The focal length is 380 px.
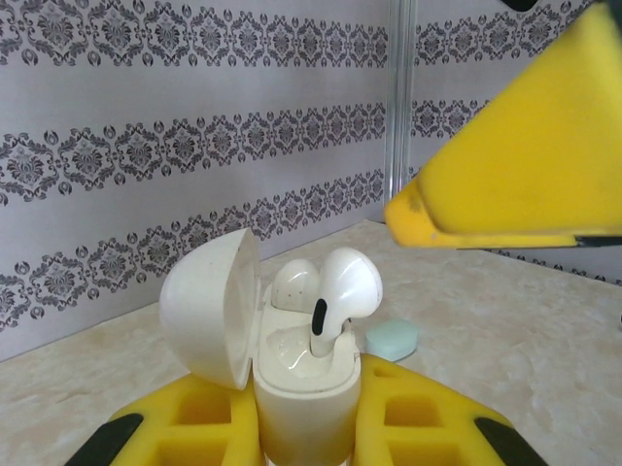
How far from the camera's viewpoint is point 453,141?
0.07 metres

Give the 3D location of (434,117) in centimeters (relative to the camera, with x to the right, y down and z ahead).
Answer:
(25.3, -22.9, 75.2)

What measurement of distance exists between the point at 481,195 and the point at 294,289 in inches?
1.82

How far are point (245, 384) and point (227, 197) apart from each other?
0.52 meters

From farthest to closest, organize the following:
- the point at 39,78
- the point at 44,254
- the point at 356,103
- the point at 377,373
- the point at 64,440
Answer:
the point at 356,103 → the point at 44,254 → the point at 39,78 → the point at 64,440 → the point at 377,373

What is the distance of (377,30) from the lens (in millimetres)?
712

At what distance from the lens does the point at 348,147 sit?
734 mm

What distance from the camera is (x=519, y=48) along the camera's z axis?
0.61 metres

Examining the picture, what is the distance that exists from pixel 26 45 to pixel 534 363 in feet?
1.96

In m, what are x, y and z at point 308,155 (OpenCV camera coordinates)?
(0.003, -0.136, 0.668)

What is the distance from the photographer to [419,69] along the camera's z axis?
747 mm

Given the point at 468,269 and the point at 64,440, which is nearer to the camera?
the point at 64,440

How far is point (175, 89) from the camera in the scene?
48.1cm

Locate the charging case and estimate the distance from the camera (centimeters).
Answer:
(293, 389), 6.9 centimeters

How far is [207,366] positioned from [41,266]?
449 mm

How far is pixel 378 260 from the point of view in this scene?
62.7 cm

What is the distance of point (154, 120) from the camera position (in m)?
0.47

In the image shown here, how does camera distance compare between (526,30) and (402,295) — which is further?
(526,30)
